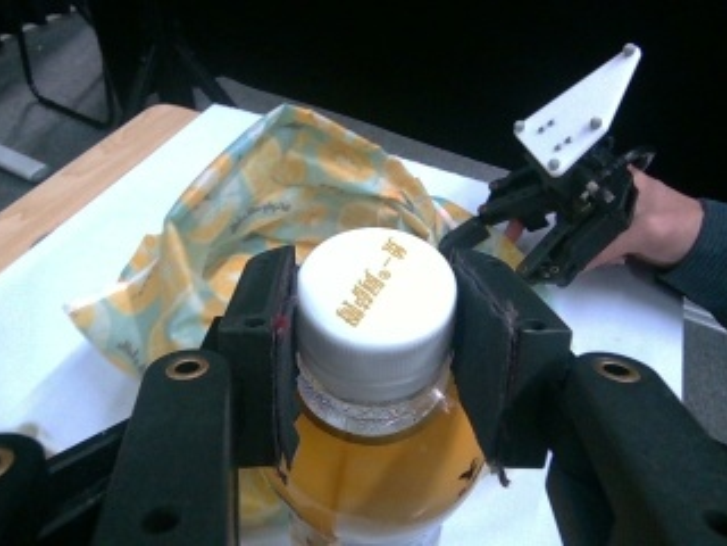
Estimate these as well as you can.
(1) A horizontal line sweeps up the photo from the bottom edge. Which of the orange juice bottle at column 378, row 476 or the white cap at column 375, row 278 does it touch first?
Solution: the orange juice bottle
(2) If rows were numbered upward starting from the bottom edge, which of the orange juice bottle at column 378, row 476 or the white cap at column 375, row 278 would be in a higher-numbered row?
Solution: the white cap
